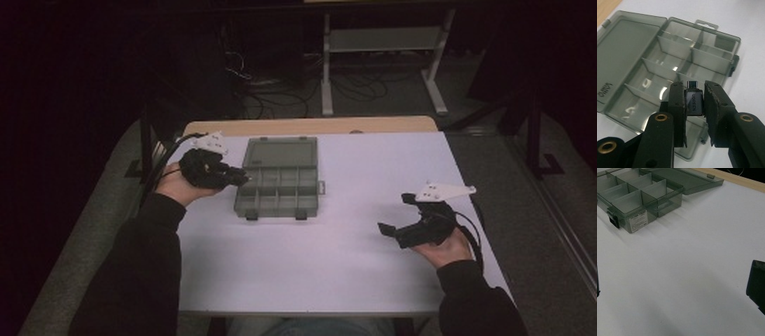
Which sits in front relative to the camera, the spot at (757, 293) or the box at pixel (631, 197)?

the spot at (757, 293)

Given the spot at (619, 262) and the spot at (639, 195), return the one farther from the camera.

the spot at (639, 195)

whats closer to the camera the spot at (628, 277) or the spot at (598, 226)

the spot at (628, 277)

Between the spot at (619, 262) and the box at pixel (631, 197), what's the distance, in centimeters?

about 12.5 cm

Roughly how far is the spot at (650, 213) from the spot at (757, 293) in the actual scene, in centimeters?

about 21.2 cm

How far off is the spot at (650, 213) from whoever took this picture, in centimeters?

about 25.9 cm

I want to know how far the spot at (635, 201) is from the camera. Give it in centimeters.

about 27.4 cm

